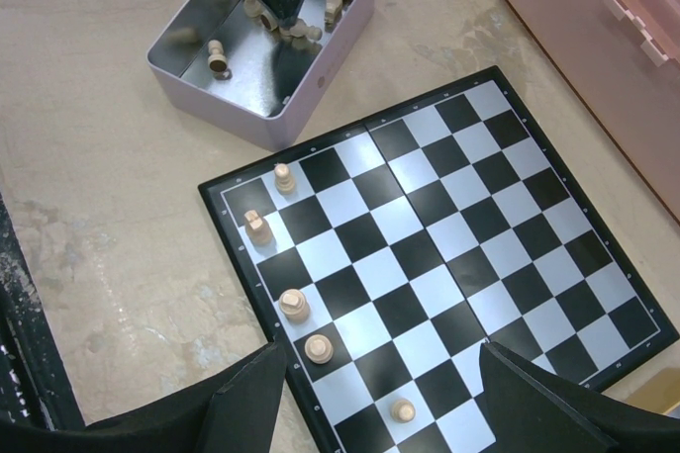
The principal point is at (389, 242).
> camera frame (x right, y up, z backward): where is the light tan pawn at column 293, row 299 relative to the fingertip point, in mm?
(-62, -2, -139)
